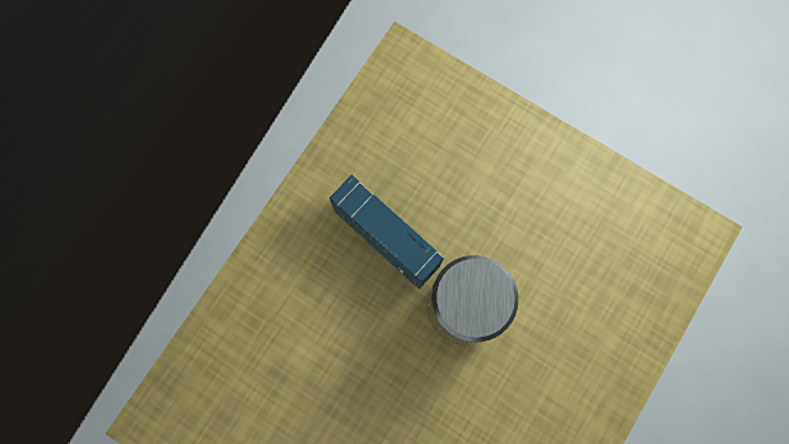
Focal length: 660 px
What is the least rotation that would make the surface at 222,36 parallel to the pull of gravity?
0 degrees
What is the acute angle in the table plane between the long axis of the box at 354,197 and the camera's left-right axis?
43 degrees
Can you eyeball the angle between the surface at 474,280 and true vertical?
90 degrees
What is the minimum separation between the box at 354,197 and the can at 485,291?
0.7 cm
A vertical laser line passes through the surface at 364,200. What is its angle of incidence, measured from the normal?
0 degrees
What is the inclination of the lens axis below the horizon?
78 degrees
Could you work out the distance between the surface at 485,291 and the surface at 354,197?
15.4 cm
